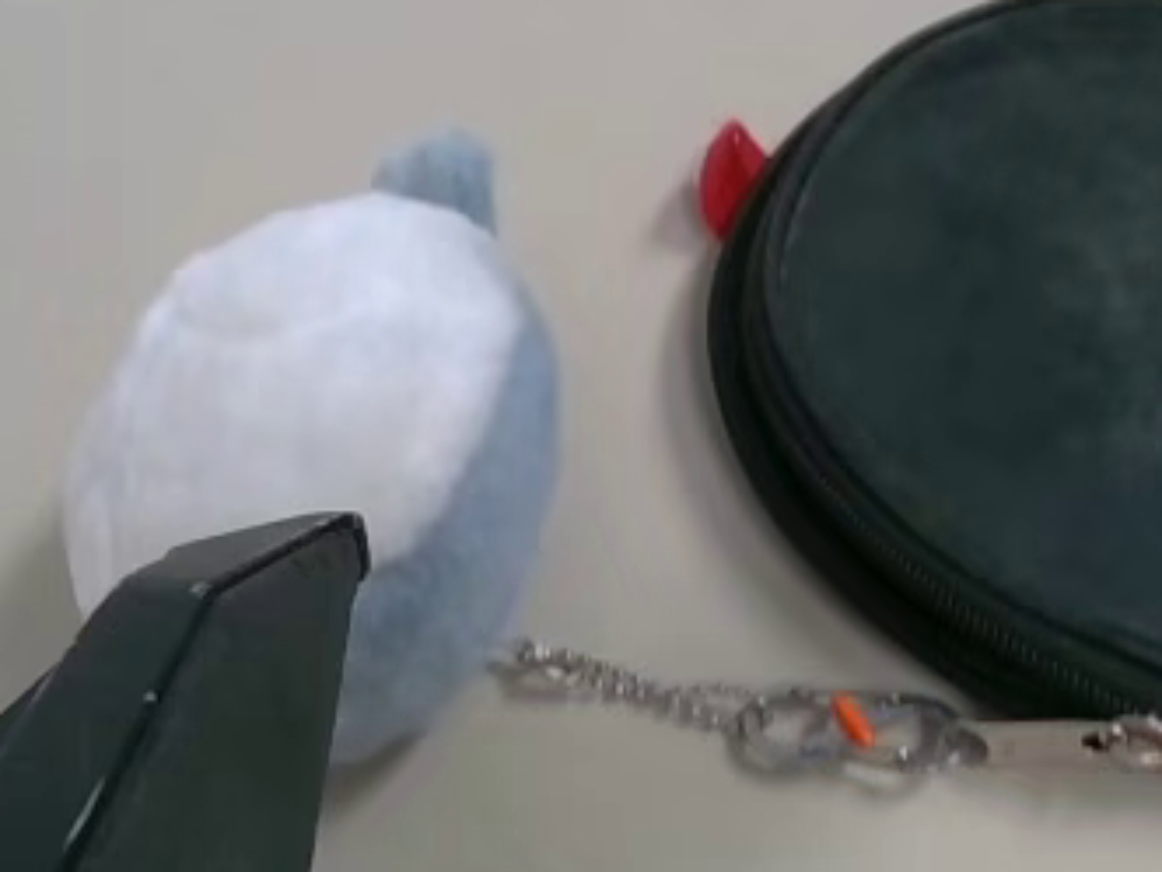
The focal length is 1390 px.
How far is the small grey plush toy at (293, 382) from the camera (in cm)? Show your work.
Real size: about 6.3 cm
Edge pixels: (155, 297), (537, 532)
Apparent size = sqrt((537 - 155)^2 + (532 - 297)^2) = 448 px
Distance = focal length * real size / apparent size = 1390 * 6.3 / 448 = 19.5 cm
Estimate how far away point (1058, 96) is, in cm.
28.0
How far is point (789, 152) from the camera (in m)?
0.274
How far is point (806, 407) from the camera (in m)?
0.232
